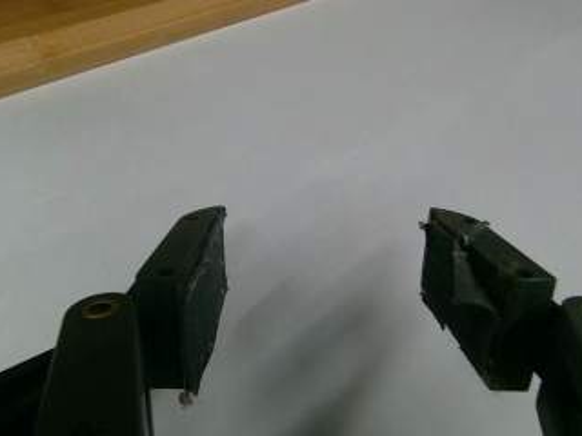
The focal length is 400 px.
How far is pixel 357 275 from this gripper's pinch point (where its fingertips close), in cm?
2.2

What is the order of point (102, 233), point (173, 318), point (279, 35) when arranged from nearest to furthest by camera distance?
1. point (173, 318)
2. point (102, 233)
3. point (279, 35)

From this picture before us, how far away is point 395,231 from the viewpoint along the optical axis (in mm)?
139

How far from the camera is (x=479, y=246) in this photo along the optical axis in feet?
0.257

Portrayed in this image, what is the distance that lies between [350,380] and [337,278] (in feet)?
0.101

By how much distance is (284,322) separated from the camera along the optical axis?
0.380 feet

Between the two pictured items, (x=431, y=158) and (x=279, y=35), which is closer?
(x=431, y=158)

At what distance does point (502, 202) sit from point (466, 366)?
0.230 ft

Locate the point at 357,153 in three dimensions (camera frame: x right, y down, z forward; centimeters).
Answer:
(2.7, -2.6, 15.9)

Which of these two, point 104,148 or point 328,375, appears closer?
point 328,375

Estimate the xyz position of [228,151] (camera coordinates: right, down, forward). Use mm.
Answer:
(-24, -26, 152)

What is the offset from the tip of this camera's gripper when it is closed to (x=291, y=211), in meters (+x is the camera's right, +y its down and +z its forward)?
(-0.010, -0.009, 0.026)

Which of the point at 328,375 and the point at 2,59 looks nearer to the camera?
the point at 328,375

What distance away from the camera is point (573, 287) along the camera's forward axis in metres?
0.134

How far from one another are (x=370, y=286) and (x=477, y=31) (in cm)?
18.4

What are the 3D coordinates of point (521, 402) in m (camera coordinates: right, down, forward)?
(0.063, 0.051, 0.107)

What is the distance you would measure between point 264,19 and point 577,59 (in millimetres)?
178

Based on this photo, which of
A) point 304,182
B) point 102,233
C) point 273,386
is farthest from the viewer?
point 304,182

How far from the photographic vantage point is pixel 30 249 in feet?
0.392

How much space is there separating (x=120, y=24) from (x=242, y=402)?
0.548 ft

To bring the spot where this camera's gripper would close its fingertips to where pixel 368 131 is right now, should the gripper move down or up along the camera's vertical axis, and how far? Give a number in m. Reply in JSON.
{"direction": "up", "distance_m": 0.043}

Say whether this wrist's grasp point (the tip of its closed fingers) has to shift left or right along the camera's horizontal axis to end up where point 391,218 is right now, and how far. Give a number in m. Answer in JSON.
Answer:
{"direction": "right", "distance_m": 0.026}

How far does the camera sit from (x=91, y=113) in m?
0.155

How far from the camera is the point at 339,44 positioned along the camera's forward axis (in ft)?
0.663

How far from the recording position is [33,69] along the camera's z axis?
15.7cm

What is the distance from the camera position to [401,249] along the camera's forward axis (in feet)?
0.443

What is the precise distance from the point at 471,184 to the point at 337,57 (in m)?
0.092
